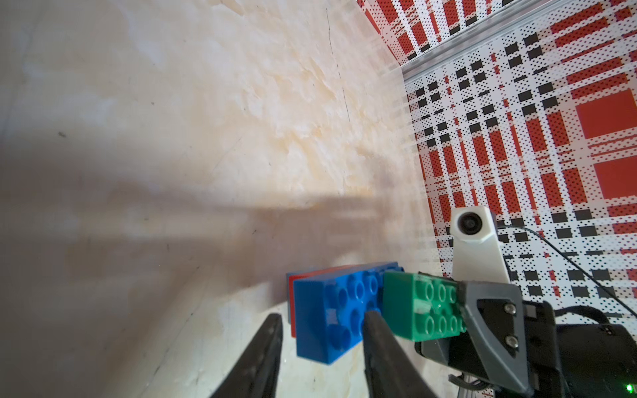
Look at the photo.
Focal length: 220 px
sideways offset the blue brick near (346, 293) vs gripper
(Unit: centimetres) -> Roughly 1.2 cm right for the blue brick near (346, 293).
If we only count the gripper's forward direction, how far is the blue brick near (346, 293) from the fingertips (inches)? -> Approx. 0.6 in.
